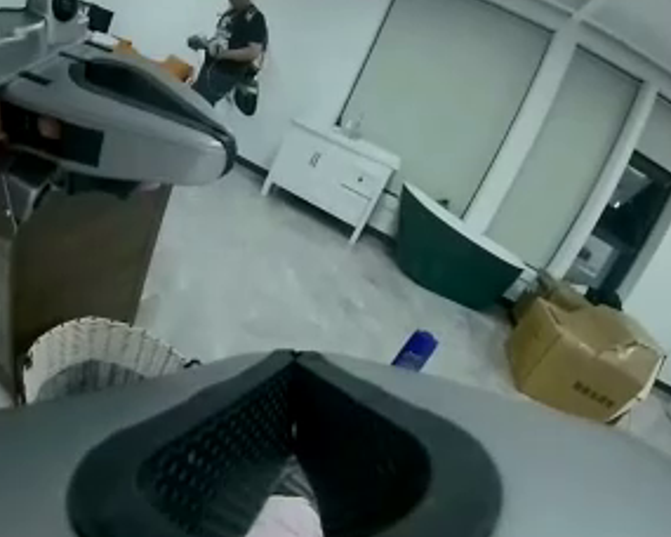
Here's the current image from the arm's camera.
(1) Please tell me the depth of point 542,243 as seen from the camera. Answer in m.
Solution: 3.364 m.
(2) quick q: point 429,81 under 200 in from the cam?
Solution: Yes.
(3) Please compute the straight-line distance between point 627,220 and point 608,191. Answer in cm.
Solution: 57.5 cm.
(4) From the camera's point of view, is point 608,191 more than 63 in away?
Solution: Yes.
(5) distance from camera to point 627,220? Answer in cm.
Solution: 320.0 cm.
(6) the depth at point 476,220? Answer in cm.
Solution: 332.6 cm.
